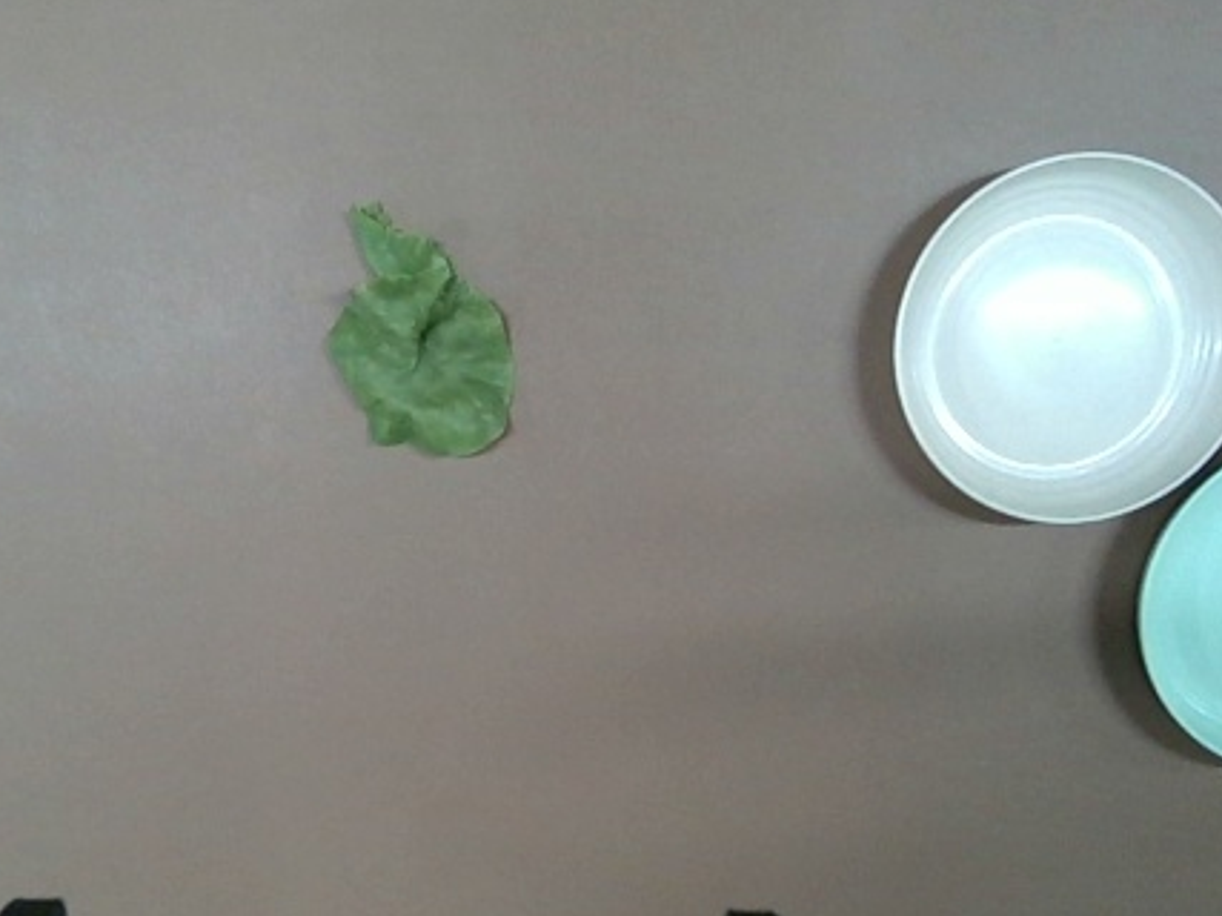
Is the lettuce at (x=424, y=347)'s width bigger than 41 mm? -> Yes
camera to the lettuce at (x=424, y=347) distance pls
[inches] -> 24.4
